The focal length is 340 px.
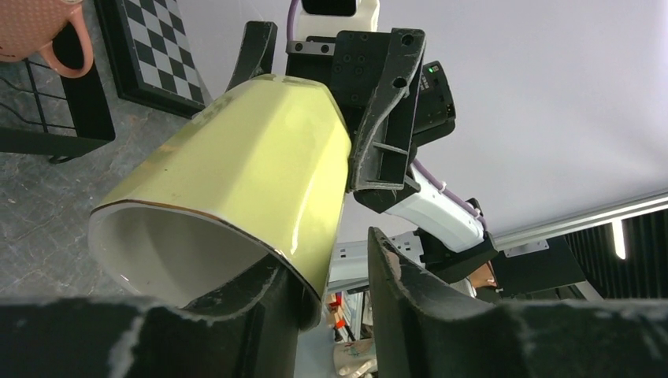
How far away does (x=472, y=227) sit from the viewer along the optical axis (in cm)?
47.5

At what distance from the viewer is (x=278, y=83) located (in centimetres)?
14.9

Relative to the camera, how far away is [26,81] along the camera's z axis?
0.355m

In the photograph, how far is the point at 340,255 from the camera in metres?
0.572

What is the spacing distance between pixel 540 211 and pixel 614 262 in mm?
3512

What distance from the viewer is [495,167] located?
77.4cm

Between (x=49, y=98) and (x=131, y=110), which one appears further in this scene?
(x=131, y=110)

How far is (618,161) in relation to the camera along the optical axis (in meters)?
0.738

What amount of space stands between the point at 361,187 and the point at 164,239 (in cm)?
9.0

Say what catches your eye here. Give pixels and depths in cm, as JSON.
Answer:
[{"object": "mug", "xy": [252, 173], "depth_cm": 10.8}]

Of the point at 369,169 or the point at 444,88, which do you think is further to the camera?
the point at 444,88

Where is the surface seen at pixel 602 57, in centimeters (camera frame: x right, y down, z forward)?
(52.0, -26.3, 66.6)

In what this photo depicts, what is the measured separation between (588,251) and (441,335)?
4252mm

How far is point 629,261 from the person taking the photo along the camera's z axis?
317.0 centimetres

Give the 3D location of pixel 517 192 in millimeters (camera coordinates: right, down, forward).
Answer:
(416, 6, 790)

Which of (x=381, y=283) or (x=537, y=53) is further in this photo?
(x=537, y=53)

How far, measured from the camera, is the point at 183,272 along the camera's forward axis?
0.147 m

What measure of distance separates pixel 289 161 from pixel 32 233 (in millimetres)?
363
